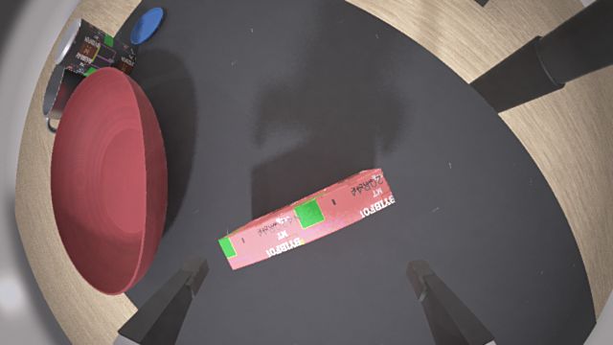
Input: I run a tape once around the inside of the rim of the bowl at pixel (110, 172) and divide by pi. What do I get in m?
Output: 0.254 m.
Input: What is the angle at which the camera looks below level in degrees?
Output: 84°.
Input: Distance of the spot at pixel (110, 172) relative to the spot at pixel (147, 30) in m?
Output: 0.225 m.
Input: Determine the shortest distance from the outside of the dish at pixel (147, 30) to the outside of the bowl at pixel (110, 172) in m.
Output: 0.089 m.
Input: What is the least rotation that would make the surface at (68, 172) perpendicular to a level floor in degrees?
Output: 29°.
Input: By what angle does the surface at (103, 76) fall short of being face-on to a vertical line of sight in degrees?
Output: 81°.
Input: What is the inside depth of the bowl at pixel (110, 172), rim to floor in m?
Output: 0.074 m.
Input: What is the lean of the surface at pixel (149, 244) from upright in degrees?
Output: 7°.
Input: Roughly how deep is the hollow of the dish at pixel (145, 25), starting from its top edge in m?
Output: 0.008 m.
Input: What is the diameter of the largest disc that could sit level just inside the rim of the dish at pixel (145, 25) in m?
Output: 0.066 m.
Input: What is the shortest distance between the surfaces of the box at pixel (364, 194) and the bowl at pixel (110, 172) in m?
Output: 0.065 m.
